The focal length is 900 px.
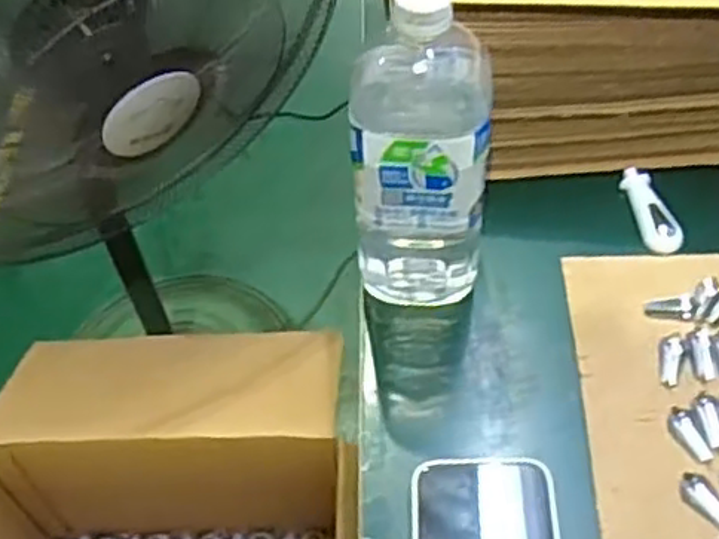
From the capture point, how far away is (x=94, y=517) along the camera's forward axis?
0.891 m

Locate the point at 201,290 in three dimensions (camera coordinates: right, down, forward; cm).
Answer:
(-24.8, 3.3, 142.8)

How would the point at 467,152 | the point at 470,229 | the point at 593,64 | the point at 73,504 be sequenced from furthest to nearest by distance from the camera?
the point at 73,504
the point at 593,64
the point at 470,229
the point at 467,152

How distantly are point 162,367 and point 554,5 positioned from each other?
49.6 centimetres

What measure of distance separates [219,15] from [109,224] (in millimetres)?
314

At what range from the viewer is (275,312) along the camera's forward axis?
1465mm

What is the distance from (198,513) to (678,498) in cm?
55.5

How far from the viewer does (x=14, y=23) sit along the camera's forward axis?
758 mm

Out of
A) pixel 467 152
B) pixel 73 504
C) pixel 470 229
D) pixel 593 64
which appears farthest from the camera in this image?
pixel 73 504

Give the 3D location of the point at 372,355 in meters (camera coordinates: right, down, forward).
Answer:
(0.008, 0.056, 0.582)

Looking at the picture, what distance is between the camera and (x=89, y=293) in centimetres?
153.0

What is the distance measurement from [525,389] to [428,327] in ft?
0.251

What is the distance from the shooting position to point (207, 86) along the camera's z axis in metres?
0.799

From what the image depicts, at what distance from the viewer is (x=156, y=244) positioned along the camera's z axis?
141.6cm

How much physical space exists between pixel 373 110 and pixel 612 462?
254 mm

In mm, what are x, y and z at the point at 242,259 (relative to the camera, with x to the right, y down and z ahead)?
(-237, -21, 1847)

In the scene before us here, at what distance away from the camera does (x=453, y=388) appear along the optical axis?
0.571 metres

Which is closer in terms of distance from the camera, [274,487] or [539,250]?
[539,250]

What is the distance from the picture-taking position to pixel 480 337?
0.593m

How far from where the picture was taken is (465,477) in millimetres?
510

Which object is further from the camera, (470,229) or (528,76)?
(528,76)

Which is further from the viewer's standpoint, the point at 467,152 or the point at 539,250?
the point at 539,250

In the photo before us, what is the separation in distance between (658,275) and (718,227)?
10.8 centimetres
